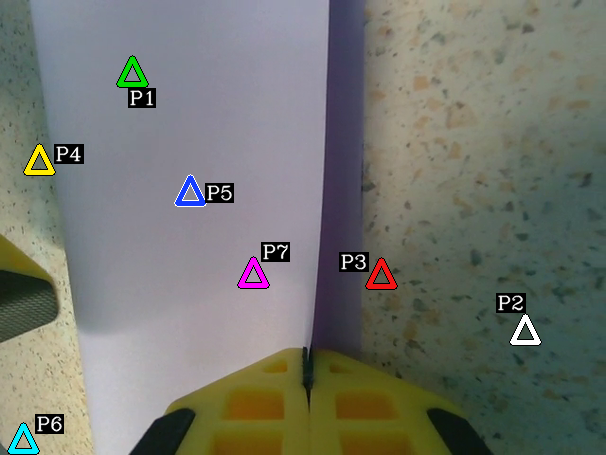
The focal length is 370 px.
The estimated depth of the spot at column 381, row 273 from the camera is 8.3 centimeters.
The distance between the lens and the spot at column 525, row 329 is 6.9 centimeters.
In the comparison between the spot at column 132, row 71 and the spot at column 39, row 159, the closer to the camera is the spot at column 132, row 71.
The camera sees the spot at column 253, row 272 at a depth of 10.2 centimeters.
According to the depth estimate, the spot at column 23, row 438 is 25.5 centimeters from the camera.
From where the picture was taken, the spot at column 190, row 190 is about 11.1 centimeters away.
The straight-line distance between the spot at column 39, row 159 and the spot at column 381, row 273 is 17.1 centimeters.
